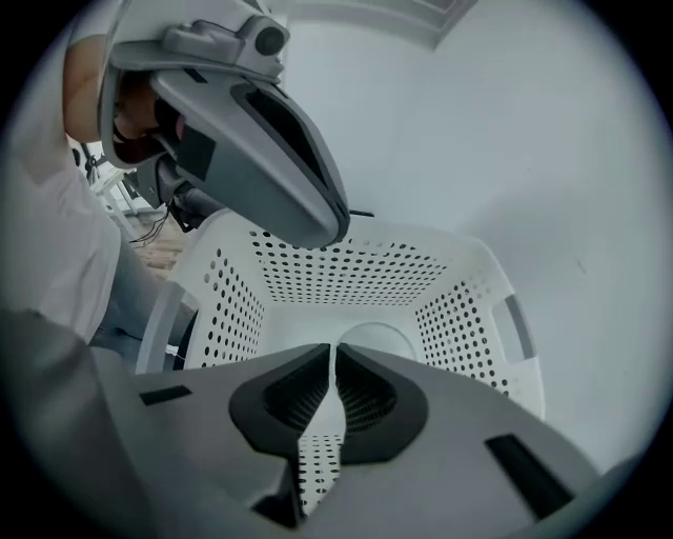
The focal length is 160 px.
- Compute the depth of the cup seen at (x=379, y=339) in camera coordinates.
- Maybe 29.5cm.
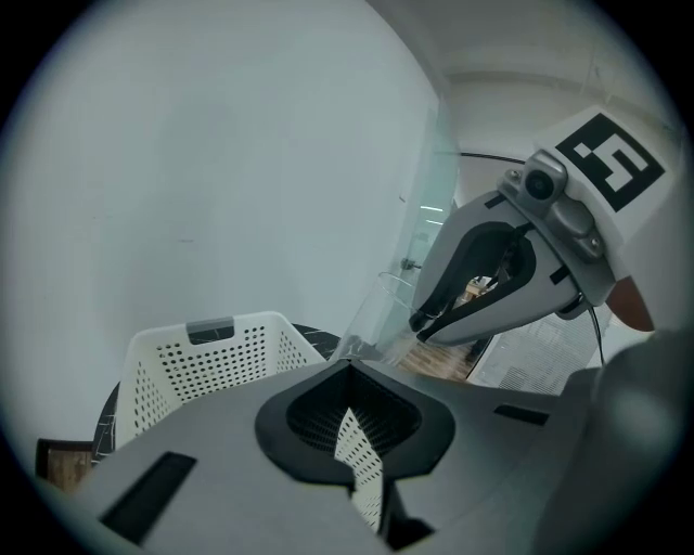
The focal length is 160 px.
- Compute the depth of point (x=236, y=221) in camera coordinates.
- Maybe 43.6cm.
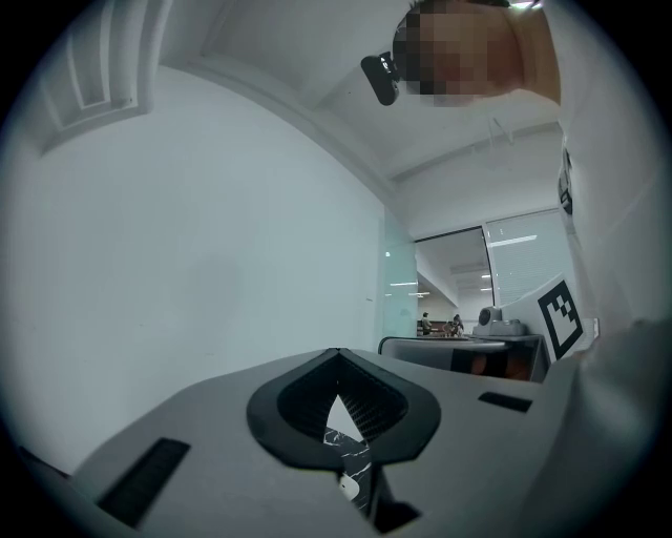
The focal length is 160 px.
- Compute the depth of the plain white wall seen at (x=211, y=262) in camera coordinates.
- Maybe 57.0cm.
